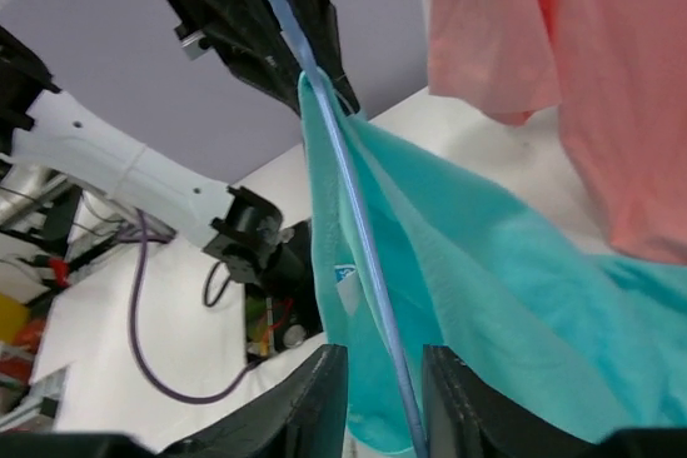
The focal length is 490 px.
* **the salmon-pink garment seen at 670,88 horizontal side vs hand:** right
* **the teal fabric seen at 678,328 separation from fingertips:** 34 centimeters
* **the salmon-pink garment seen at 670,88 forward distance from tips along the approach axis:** 34 centimeters
